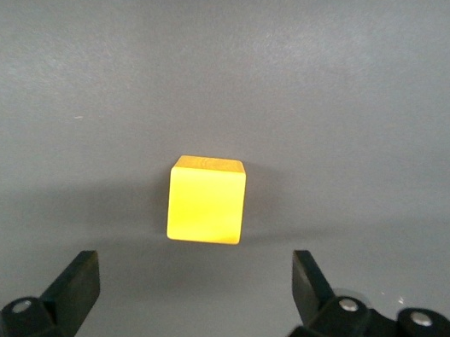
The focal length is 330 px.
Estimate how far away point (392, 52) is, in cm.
25.4
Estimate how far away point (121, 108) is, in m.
0.26
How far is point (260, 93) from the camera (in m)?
0.26
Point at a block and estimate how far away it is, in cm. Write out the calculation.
Location: (207, 200)
Opposite edges: (168, 196), (243, 203)
Size in pixels = sqrt((243 - 168)^2 + (203 - 196)^2) = 75 px
Real size: about 4.9 cm
Depth = focal length * real size / size in pixels = 330 * 4.9 / 75 = 21.6 cm
